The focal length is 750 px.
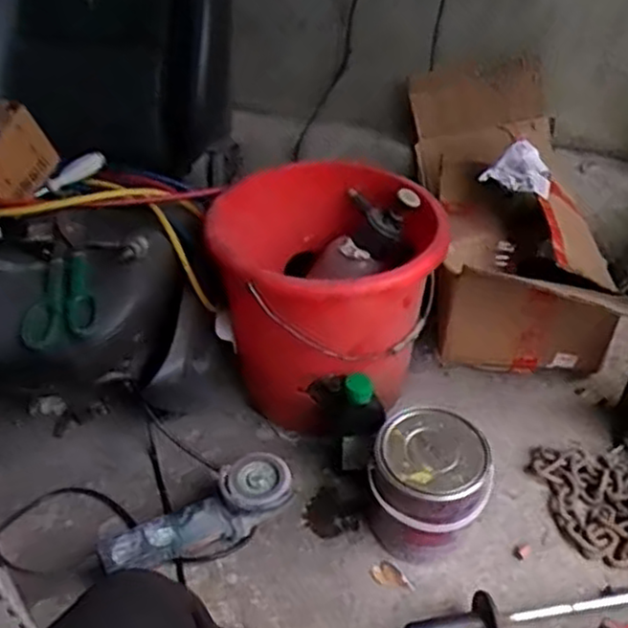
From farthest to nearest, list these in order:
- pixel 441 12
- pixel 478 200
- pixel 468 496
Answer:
pixel 478 200 → pixel 441 12 → pixel 468 496

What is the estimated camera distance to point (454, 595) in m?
1.07

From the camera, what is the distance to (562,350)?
1.41 m

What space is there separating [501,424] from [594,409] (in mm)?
178

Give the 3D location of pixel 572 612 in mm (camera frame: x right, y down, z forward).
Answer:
(360, 414, 1047)

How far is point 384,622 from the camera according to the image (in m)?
1.05

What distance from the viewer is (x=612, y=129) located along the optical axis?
165.7cm

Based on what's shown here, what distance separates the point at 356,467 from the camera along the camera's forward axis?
1.24 meters

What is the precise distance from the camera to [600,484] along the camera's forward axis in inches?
48.16

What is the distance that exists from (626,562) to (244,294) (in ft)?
2.29

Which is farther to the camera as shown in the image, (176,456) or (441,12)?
(441,12)

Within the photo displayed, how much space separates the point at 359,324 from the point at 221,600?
44.3cm

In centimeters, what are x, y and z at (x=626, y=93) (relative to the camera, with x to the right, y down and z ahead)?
(66.9, -47.2, 159.1)

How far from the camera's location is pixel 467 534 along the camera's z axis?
1150 millimetres

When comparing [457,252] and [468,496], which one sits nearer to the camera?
[468,496]

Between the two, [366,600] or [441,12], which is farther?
[441,12]

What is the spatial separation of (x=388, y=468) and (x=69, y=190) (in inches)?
28.62

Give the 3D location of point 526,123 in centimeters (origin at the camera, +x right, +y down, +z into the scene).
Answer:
(47.1, -42.4, 165.4)

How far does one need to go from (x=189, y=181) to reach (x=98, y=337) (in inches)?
20.45

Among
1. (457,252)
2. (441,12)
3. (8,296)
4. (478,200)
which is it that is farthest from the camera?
(478,200)

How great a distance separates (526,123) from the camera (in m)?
1.66

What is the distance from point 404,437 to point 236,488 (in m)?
0.26

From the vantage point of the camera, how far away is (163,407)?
4.195ft
